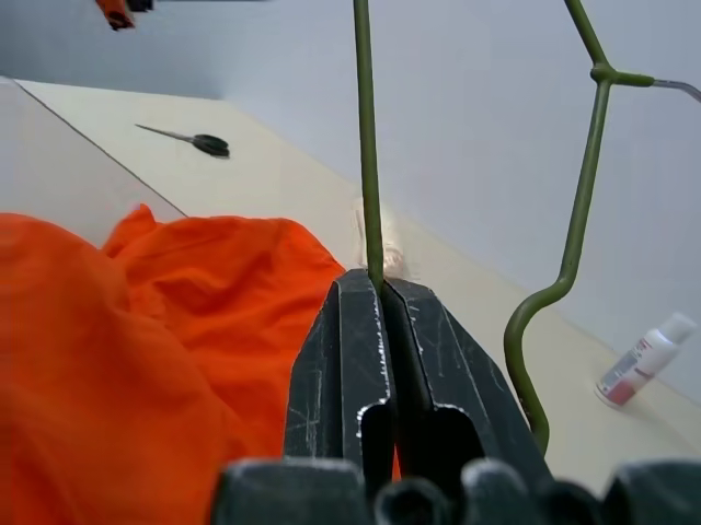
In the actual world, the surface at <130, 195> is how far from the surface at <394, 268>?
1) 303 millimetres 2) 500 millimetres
1)
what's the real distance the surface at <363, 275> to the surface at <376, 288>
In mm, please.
4 millimetres
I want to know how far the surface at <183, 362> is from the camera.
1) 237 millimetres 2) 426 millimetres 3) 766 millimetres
1)
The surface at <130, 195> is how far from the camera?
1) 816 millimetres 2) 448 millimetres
2)
